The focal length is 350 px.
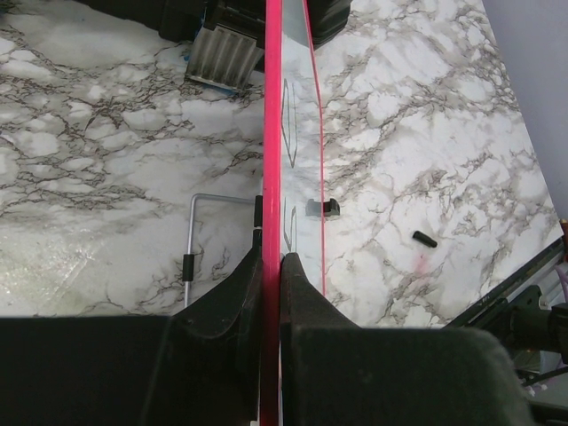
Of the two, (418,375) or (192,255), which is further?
(192,255)

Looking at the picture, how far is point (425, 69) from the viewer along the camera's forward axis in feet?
1.881

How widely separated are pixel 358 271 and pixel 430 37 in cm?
44.0

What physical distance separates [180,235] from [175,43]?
0.681 ft

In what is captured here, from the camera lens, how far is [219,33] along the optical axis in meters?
0.319

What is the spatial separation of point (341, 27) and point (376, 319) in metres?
0.338

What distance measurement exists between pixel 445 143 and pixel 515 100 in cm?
27.3

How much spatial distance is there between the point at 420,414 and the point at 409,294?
18.57 inches

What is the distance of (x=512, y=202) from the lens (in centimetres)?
63.5

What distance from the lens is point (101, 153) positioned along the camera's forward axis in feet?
1.051

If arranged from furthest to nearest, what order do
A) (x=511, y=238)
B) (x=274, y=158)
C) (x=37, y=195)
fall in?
1. (x=511, y=238)
2. (x=37, y=195)
3. (x=274, y=158)

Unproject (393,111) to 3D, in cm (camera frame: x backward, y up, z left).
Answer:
(-52.0, 15.9, -16.1)

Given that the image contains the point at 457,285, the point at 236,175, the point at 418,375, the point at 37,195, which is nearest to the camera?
the point at 418,375

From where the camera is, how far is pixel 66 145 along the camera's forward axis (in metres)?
0.308

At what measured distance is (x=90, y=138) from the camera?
1.045ft

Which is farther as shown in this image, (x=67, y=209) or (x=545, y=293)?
(x=545, y=293)

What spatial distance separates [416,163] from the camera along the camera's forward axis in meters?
0.525

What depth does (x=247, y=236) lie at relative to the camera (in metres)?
0.376

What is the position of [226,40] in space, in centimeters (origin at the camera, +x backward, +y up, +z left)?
(-32.9, 16.9, 5.7)

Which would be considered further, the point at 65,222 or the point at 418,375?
the point at 65,222

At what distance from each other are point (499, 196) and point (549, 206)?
0.175 m

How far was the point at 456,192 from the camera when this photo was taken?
560 mm

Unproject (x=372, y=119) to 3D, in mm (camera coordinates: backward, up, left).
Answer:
(-495, 140, -123)
